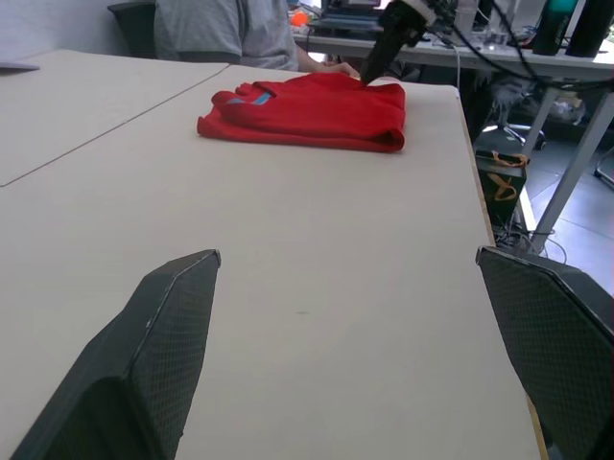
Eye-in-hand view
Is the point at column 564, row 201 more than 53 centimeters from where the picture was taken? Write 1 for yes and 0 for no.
1
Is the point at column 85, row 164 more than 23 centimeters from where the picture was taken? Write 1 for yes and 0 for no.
1
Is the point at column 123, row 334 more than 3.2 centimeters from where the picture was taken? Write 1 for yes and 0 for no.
1
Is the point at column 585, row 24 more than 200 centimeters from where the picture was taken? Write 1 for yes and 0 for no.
0
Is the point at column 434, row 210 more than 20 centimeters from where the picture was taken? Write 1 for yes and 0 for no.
1
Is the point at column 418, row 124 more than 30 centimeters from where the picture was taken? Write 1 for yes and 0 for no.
1
